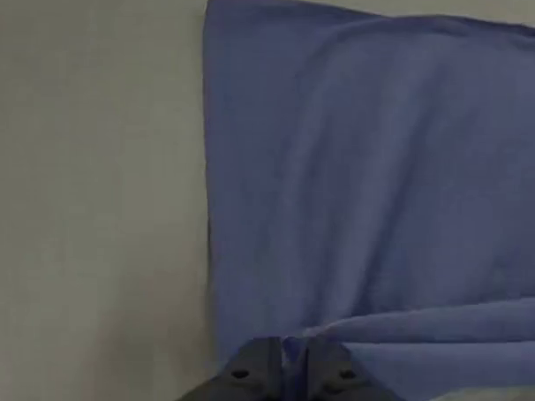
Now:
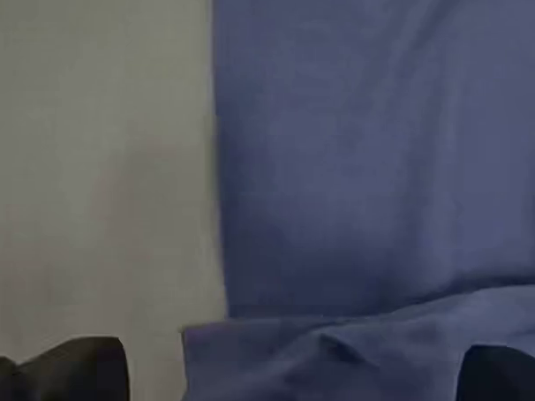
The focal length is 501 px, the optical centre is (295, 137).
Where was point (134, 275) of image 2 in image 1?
[169, 142]
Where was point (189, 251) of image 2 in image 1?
[198, 134]
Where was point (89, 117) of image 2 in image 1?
[143, 84]
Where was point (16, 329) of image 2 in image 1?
[101, 160]
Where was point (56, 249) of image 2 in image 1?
[125, 131]
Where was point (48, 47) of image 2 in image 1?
[116, 56]
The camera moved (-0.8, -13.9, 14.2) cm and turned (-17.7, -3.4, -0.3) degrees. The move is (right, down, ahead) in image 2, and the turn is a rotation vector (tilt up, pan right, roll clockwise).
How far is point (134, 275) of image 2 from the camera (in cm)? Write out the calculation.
Match in image 1: (169, 142)
Lens distortion: too large to triangulate
Depth ≈ 15.9 cm
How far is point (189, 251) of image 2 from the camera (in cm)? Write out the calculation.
Match in image 1: (198, 134)
Lens distortion: small
With the camera's turn undone = (198, 134) rotated by (17.7, 3.4, 0.3) degrees = (225, -26)
Disparity in y = -26 − 251 = -277 px
Pixels from centre = -26 − 137 = -163 px
Depth = (focal length × move down − pixels from centre × move ahead) ÷ disparity = (501 × (-13.9) − (-163) × 14.2) ÷ (-277) = (-6963.9 − (-2314.6)) ÷ (-277) = -4649.3 ÷ (-277) = 16.8 cm
